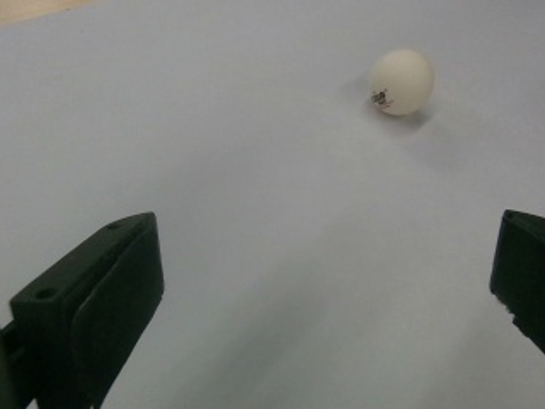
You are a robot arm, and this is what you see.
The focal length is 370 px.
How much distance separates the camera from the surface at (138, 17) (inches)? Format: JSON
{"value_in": 11.4}
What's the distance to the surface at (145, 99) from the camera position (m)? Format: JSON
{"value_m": 0.235}
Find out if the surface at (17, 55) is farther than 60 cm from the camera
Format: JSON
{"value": false}
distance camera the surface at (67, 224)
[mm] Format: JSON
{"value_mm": 179}
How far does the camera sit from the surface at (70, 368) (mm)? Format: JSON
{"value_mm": 61}
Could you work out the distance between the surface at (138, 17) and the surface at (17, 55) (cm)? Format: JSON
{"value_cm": 8.8}
